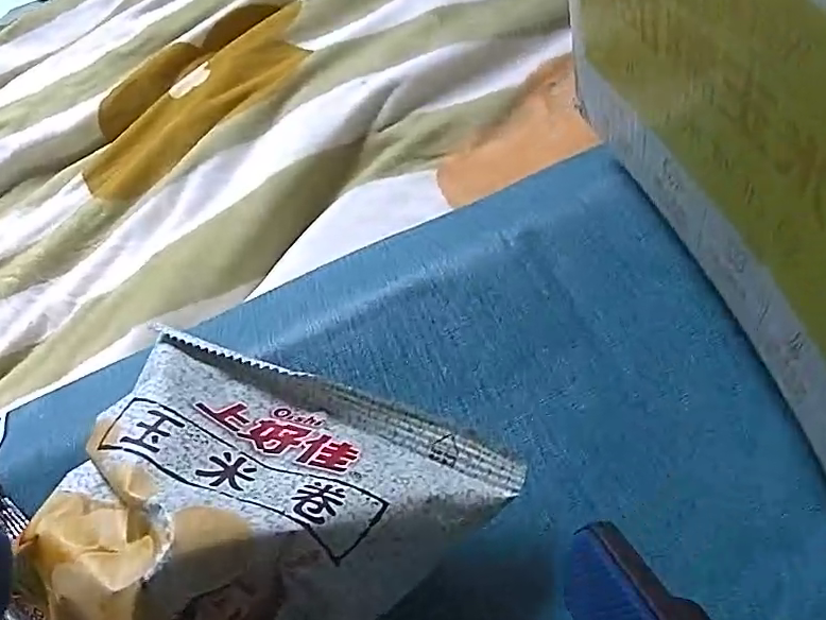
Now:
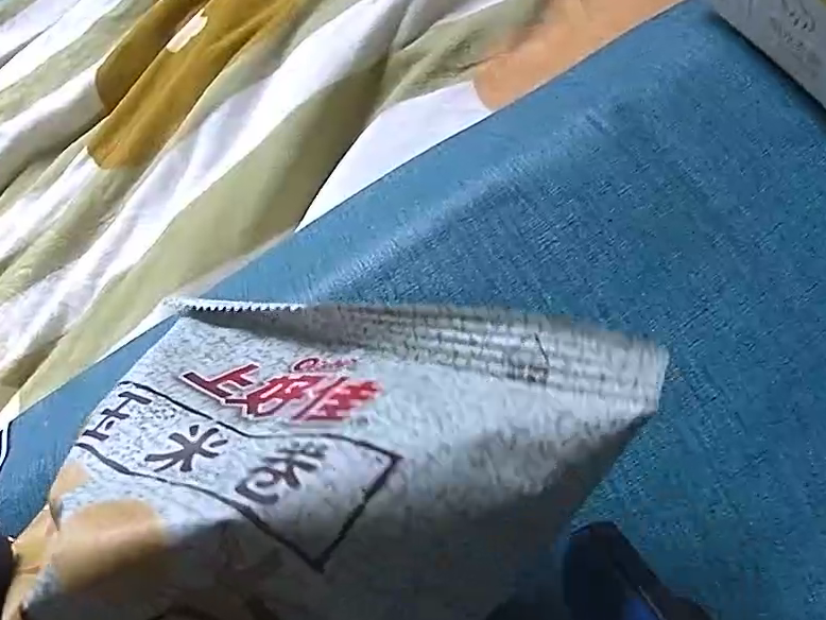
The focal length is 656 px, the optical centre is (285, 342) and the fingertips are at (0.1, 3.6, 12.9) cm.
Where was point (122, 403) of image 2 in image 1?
[157, 421]
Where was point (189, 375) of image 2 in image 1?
[200, 405]
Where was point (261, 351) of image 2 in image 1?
[244, 394]
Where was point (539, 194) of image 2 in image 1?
[451, 292]
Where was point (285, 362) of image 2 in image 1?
[265, 408]
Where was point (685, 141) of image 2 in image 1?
[571, 264]
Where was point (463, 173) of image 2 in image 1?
[399, 268]
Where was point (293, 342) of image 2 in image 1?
[266, 391]
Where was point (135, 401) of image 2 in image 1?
[169, 422]
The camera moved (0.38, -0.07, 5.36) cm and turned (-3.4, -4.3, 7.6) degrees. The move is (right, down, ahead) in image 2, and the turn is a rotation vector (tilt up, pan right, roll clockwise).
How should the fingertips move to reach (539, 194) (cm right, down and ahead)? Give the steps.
Match in image 1: (451, 292)
Lens distortion: too large to triangulate
Depth by eye ≈ 14.8 cm
Right of the camera ≈ 6.2 cm
Down from the camera ≈ -3.6 cm
From the fingertips = (right, down, depth) - fingertips = (6.2, -3.6, 14.8) - (0.1, 3.6, 12.9) = (6.1, -7.2, 1.9) cm
Is that point where the fingertips would close? no
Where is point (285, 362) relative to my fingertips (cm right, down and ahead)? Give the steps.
Match in image 1: (265, 408)
Lens distortion: too large to triangulate
Depth by eye ≈ 11.2 cm
Right of the camera = (x - centre x) * depth / focal length = (285 - 285) * 11.2 / 656 = 0.0 cm
Down from the camera = (y - centre y) * depth / focal length = (362 - 342) * 11.2 / 656 = 0.3 cm
From the fingertips = (right, down, depth) - fingertips = (0.0, 0.3, 11.2) - (0.1, 3.6, 12.9) = (-0.1, -3.3, -1.7) cm
Is that point where the fingertips would close? no
